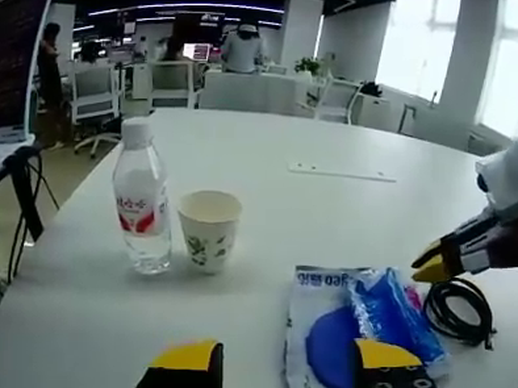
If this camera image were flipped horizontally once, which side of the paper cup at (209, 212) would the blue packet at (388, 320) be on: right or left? left
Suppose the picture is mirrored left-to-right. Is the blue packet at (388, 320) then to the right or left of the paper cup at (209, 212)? left
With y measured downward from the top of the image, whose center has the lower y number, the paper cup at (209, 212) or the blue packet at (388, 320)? the paper cup
